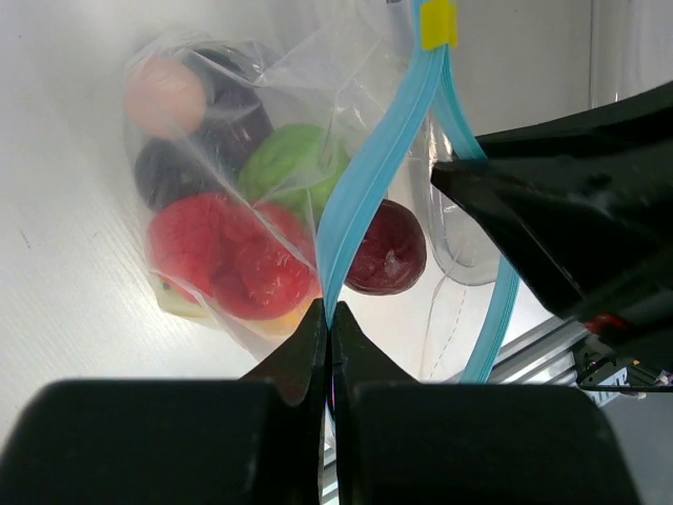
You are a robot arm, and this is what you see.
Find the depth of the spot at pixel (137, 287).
0.336m

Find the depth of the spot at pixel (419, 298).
0.418m

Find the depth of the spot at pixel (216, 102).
0.316m

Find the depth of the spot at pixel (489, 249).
0.420m

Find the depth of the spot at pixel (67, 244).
0.313m

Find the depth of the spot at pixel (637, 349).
0.131m

